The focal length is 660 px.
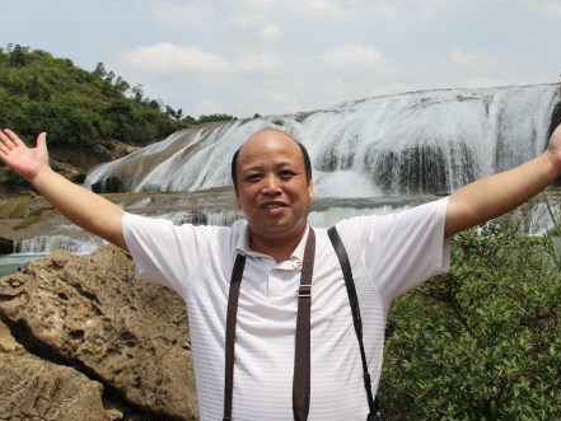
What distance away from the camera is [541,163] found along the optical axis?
5.73ft

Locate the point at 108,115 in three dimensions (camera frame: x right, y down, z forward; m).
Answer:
(-12.10, -6.73, 46.58)

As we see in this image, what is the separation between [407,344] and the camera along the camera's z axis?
2.57 m

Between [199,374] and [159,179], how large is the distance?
83.5 feet

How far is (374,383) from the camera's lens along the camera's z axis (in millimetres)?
1698

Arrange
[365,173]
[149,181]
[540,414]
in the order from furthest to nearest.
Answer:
[149,181], [365,173], [540,414]

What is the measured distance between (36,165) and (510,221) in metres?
2.93

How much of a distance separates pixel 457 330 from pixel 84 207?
5.67 feet

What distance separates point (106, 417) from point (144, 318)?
2.27ft

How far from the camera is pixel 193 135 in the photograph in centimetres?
3049

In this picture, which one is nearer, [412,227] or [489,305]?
[412,227]

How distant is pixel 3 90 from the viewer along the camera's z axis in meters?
50.6

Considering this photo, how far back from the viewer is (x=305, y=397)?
5.26ft

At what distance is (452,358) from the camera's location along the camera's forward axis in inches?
88.9

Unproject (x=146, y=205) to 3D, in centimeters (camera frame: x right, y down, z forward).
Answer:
(-386, -15, 1917)

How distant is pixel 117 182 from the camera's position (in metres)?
27.9

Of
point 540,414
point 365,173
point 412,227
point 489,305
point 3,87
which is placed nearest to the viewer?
point 412,227

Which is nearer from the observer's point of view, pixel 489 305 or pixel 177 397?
pixel 489 305

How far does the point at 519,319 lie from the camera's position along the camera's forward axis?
272 cm

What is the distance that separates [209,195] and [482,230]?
17.1 meters

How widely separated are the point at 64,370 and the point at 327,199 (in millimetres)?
14097

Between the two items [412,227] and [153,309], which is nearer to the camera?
[412,227]

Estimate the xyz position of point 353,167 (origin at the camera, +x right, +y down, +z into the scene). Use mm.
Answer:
(2462, -1469, 22223)
